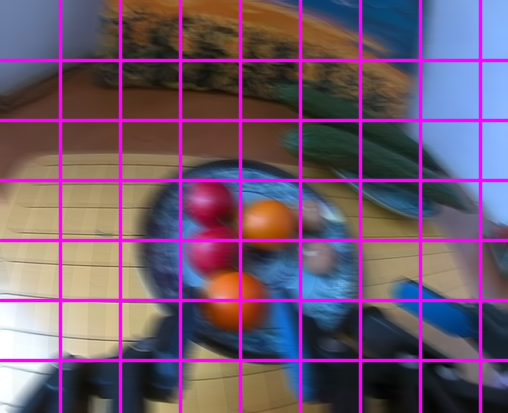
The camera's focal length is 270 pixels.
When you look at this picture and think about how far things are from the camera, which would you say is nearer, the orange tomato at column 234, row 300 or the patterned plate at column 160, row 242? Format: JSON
{"value": "orange tomato"}
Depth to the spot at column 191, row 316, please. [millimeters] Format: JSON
{"value_mm": 92}
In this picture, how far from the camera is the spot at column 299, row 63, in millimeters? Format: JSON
{"value_mm": 322}
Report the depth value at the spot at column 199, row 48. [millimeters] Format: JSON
{"value_mm": 276}
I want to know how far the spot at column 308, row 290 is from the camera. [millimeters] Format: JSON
{"value_mm": 163}
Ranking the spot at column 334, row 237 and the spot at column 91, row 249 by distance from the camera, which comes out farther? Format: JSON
{"value": "spot at column 334, row 237"}
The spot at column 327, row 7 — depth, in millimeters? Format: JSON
{"value_mm": 283}
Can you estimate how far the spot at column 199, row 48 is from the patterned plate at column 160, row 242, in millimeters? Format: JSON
{"value_mm": 251}
